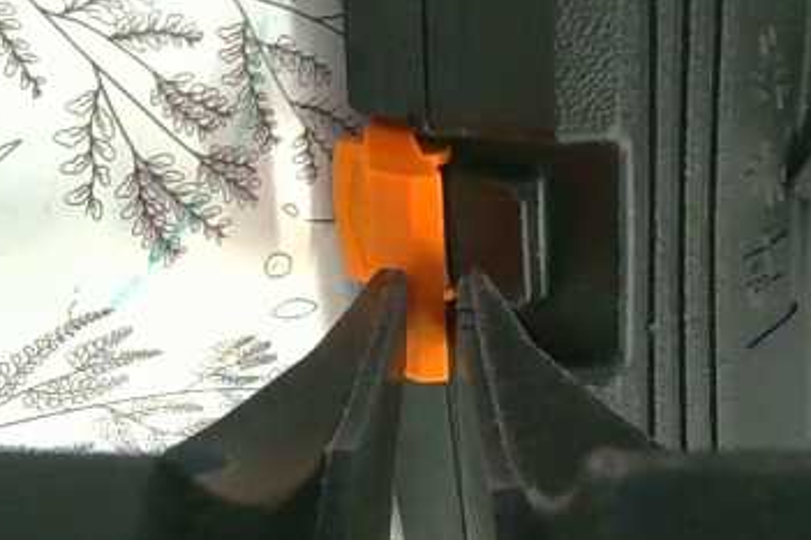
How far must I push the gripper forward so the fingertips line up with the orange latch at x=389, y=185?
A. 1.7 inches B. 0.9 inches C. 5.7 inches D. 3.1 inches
B
